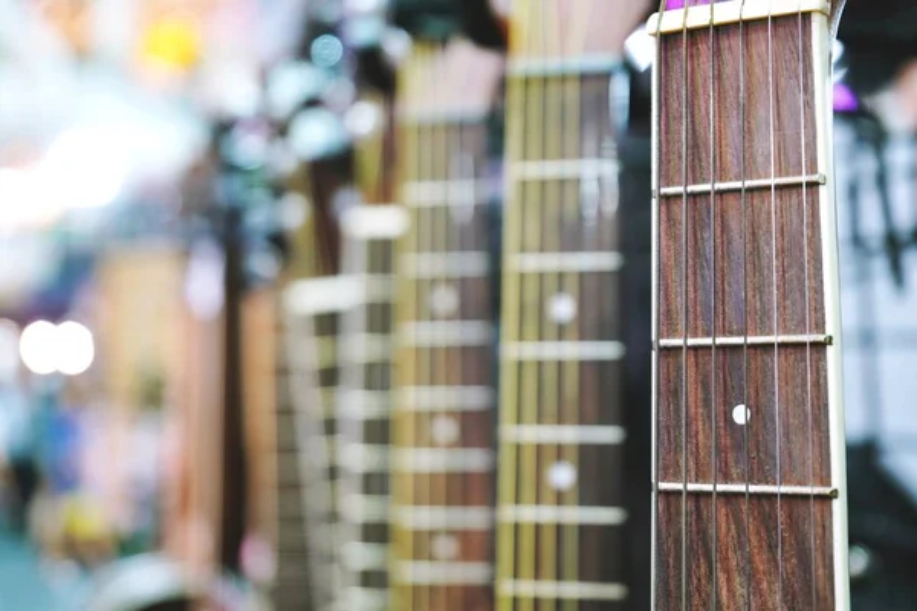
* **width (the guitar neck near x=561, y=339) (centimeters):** 4
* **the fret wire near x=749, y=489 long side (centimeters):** 5
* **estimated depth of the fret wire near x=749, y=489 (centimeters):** 56
